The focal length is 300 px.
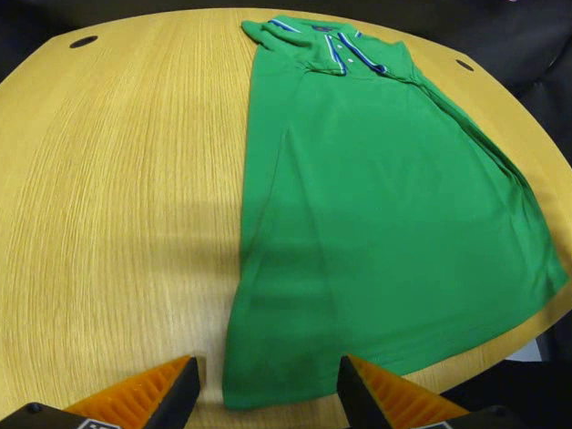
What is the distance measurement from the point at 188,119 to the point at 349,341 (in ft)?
0.772

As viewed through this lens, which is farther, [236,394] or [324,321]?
[324,321]

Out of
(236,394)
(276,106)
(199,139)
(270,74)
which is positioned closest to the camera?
(236,394)

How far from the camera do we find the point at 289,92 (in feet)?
0.897

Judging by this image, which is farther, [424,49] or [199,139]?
[424,49]

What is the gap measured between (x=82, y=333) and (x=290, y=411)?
0.447 feet

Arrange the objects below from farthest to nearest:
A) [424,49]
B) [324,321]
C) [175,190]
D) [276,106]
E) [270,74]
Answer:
[424,49] → [270,74] → [276,106] → [175,190] → [324,321]

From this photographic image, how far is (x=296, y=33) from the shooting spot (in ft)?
1.246

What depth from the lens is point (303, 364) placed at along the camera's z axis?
143 mm

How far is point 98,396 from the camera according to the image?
0.078m

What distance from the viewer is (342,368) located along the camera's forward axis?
0.418ft

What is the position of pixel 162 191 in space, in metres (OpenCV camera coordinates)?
(-0.087, -0.020, 0.193)

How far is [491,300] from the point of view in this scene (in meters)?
0.182

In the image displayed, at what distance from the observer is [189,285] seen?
16.1cm

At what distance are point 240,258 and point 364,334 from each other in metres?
0.094

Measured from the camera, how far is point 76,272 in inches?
5.90

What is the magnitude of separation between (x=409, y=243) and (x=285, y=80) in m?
0.226

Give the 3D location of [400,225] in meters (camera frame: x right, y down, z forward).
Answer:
(0.084, 0.008, 0.204)

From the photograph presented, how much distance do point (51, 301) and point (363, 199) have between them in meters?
0.234

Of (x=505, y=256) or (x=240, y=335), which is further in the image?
(x=505, y=256)

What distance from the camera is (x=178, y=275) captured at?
0.537 feet

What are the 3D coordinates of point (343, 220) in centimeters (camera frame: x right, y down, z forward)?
(4.0, 0.5, 19.8)

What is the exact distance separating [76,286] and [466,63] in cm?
89.7
